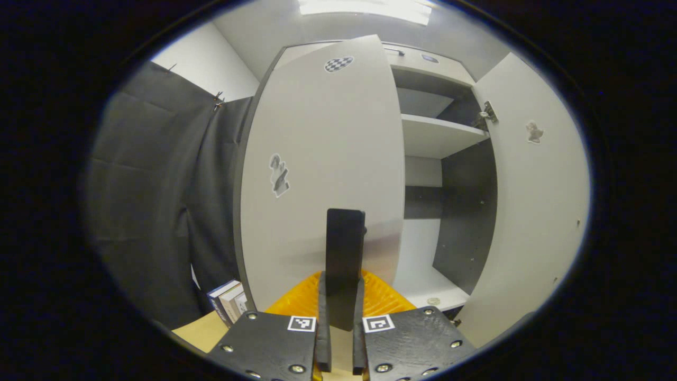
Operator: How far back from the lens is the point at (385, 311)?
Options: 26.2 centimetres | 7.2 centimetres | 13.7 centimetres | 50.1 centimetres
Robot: 7.2 centimetres
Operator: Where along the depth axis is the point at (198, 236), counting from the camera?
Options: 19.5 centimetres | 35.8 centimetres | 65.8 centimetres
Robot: 65.8 centimetres
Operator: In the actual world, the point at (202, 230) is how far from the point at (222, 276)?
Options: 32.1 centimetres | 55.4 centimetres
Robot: 32.1 centimetres
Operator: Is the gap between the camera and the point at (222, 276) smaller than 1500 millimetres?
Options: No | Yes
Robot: Yes
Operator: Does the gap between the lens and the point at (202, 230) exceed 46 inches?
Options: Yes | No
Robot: No
